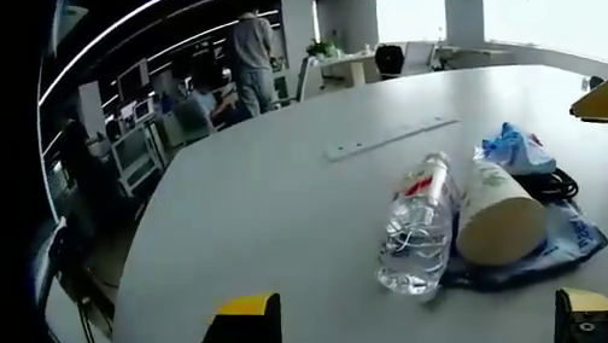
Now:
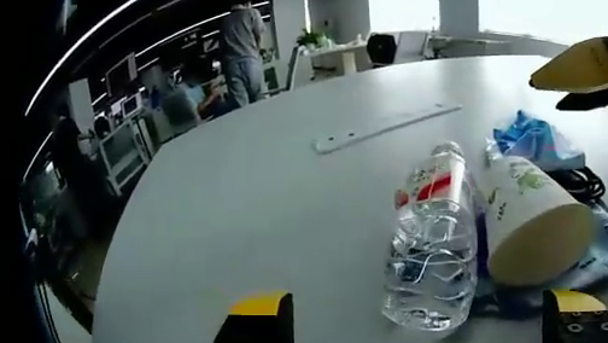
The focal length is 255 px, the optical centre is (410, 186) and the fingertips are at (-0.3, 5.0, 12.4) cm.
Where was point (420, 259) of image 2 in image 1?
[407, 241]
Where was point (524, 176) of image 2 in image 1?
[488, 178]
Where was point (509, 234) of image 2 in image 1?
[468, 223]
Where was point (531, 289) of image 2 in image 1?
[496, 268]
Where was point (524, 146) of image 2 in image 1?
[500, 154]
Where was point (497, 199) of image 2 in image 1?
[467, 196]
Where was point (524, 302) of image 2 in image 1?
[491, 279]
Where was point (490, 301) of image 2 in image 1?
[461, 275]
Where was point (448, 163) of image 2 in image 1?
[432, 168]
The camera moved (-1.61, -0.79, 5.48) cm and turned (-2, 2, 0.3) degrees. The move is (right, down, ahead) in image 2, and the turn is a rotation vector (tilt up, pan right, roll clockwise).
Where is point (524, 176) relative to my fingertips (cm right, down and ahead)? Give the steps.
In image 1: (488, 178)
Lens distortion: too large to triangulate
Estimated depth: about 15.9 cm
Right of the camera: about 7.6 cm
Down from the camera: about -0.6 cm
From the fingertips = (right, down, depth) - fingertips = (7.6, -0.6, 15.9) - (-0.3, 5.0, 12.4) = (7.9, -5.6, 3.5) cm
Would the fingertips close on that exact spot? no
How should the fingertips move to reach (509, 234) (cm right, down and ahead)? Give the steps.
In image 1: (468, 223)
Lens distortion: too large to triangulate
Estimated depth: about 13.0 cm
Right of the camera: about 5.4 cm
Down from the camera: about 2.6 cm
From the fingertips = (right, down, depth) - fingertips = (5.4, 2.6, 13.0) - (-0.3, 5.0, 12.4) = (5.7, -2.4, 0.6) cm
Would the fingertips close on that exact spot? no
